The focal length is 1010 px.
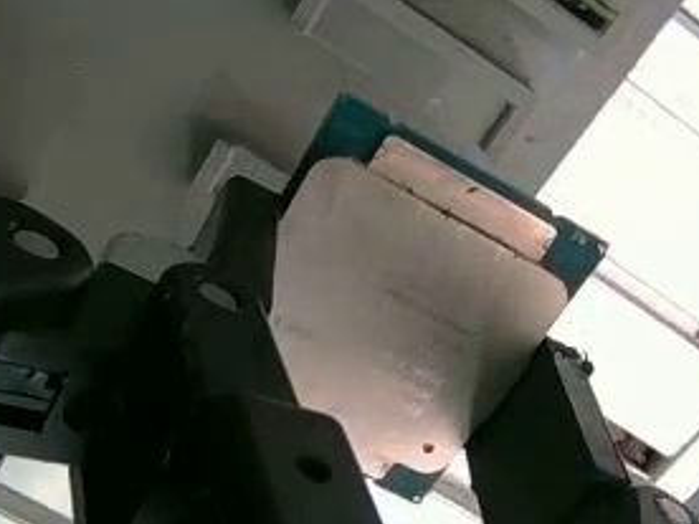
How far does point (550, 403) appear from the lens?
0.14 meters

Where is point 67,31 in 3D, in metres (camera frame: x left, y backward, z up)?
(0.066, -0.238, 0.053)

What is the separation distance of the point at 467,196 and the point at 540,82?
11.0 centimetres

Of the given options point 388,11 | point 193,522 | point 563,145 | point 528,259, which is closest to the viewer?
point 193,522

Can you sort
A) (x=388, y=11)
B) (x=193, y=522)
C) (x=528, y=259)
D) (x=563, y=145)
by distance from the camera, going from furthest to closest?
(x=563, y=145) → (x=388, y=11) → (x=528, y=259) → (x=193, y=522)

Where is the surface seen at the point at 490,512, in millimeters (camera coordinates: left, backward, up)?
(-21, -145, -37)

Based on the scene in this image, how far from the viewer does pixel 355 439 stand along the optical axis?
0.506 feet

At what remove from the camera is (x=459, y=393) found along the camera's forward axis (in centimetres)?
15.2

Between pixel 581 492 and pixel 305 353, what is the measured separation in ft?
0.15

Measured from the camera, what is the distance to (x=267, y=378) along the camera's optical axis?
0.336 feet

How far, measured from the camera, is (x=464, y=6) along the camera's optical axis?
23.7 cm

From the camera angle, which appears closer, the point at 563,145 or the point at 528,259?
the point at 528,259

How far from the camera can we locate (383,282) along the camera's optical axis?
0.476 feet

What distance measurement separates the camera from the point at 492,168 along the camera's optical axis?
0.806 ft

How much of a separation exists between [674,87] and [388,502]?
140mm

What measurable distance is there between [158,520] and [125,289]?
0.03 metres

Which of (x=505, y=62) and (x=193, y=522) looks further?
(x=505, y=62)

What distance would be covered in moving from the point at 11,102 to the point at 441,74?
0.337ft

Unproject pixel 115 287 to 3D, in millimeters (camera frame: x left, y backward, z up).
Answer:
(28, -119, -3)

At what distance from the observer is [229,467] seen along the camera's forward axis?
0.09 metres

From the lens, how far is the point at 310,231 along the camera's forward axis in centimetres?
14.2

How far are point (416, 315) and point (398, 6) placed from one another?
10.1cm

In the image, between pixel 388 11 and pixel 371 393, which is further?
pixel 388 11
